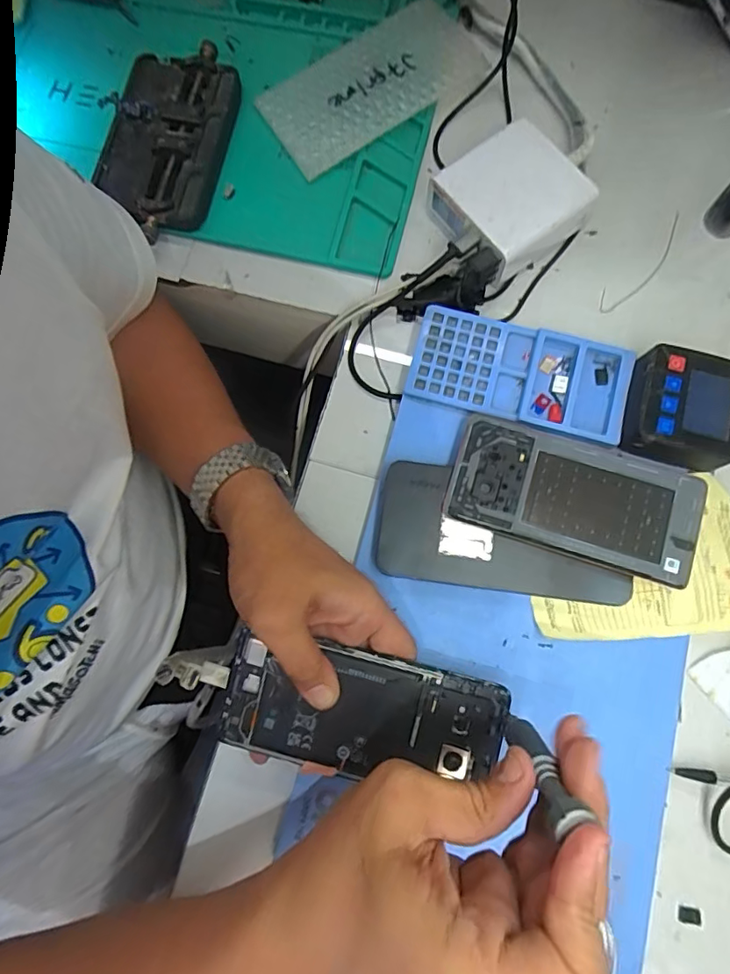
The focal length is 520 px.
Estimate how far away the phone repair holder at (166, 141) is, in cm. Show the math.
Edges: (211, 42), (147, 237)
Physical span ≈ 16.5 cm
Span in the image = √((211 - 147)² + (237 - 42)²) = 205 px
Distance from the camera = focal length × physical span / span in the image = 520 × 16.5 / 205 = 41.9 cm
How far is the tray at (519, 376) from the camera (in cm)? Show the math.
Edges: (415, 347), (627, 399)
Physical span ≈ 15.5 cm
Span in the image = √((627 - 415)² + (399 - 347)²) = 218 px
Distance from the camera = focal length × physical span / span in the image = 520 × 15.5 / 218 = 37.0 cm
